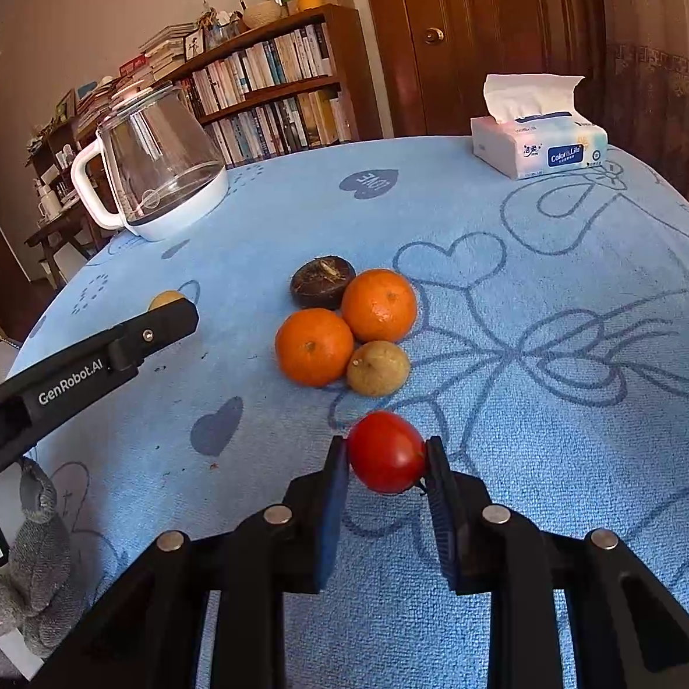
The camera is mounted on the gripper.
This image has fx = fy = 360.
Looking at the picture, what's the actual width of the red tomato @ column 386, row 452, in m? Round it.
About 0.03 m
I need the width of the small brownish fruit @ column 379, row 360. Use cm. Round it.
About 3 cm
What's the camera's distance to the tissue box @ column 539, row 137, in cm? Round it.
About 27 cm
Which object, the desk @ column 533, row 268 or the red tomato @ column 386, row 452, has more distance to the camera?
The desk
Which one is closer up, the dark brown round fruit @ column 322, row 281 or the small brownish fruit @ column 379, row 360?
The small brownish fruit
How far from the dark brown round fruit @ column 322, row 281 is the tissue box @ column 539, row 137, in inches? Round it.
About 10 in
